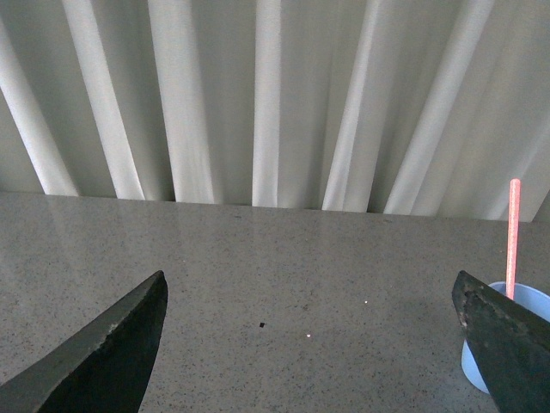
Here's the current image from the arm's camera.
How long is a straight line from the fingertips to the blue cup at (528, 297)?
Roughly 35.3 centimeters.
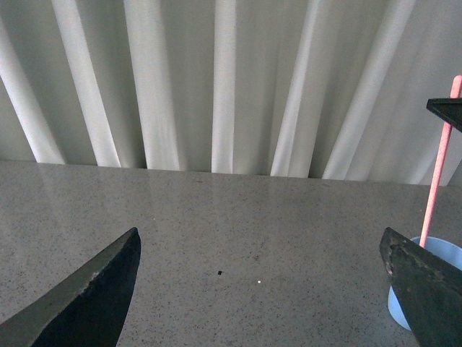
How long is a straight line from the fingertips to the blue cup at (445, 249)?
Roughly 35.3 centimeters.
